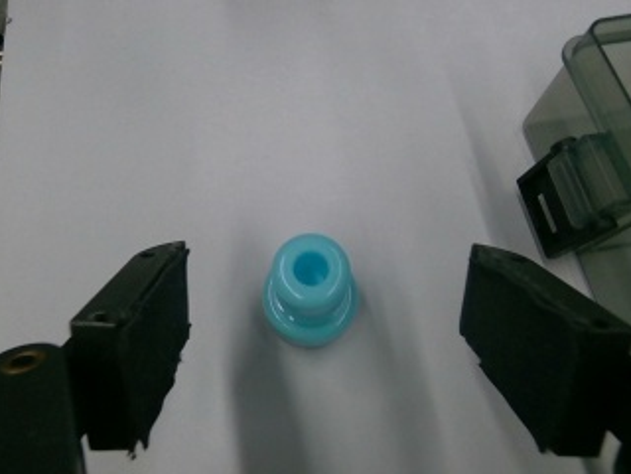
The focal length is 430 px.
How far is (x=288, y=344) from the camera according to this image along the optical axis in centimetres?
12.6

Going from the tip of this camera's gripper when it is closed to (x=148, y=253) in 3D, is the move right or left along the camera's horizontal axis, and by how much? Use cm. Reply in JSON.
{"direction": "left", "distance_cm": 3.4}

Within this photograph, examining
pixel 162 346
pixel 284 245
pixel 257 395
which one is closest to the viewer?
pixel 162 346

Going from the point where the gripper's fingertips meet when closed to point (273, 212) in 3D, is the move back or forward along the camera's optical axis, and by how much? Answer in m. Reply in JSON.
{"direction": "forward", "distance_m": 0.028}

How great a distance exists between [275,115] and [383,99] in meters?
0.04

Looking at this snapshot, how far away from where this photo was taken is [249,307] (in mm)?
130

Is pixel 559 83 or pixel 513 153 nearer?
pixel 559 83

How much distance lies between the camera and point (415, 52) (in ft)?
0.55

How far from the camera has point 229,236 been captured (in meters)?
0.14

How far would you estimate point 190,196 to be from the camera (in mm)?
142

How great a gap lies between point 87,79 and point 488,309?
160 mm

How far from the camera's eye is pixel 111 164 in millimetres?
146

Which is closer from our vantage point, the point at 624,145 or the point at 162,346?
the point at 162,346

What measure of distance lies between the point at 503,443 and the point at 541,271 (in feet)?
0.20

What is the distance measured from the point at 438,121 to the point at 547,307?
0.326ft

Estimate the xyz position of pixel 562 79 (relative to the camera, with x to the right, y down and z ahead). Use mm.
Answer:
(70, -45, 127)

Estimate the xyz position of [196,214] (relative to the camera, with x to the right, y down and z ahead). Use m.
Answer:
(-0.040, -0.007, 0.140)

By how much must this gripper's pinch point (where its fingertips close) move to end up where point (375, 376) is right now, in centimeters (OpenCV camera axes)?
(1.7, 3.3, 1.1)

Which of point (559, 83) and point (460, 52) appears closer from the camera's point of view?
point (559, 83)

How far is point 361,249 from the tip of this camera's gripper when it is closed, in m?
0.03

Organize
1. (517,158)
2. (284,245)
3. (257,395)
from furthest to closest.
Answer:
(517,158) > (257,395) > (284,245)

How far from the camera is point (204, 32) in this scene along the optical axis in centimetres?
16.8

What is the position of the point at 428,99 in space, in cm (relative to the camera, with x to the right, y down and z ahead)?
(4.1, -5.0, 15.8)

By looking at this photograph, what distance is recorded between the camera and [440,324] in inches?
5.10

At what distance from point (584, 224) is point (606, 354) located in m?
0.06

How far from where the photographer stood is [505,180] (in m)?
0.15
